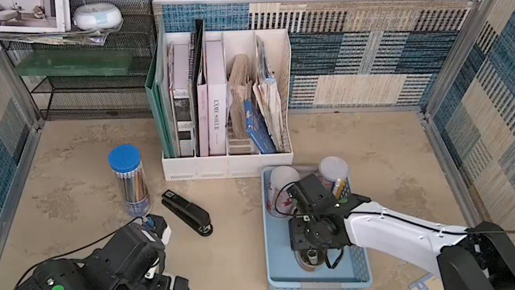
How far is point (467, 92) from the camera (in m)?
1.095
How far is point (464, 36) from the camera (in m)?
1.044
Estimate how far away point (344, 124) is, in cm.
120.9
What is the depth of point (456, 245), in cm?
50.5
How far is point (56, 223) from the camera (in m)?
1.008
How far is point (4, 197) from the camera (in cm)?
110.9
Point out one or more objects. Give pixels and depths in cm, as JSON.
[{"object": "green folder", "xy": [158, 82], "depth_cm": 84.9}, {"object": "white round device", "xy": [92, 16], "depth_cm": 87.4}, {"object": "pink book", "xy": [213, 126], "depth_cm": 101.3}, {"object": "black wire shelf rack", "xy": [94, 74], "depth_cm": 94.2}, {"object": "white file organizer box", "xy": [228, 97], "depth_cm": 95.7}]
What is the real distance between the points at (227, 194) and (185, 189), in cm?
11.0
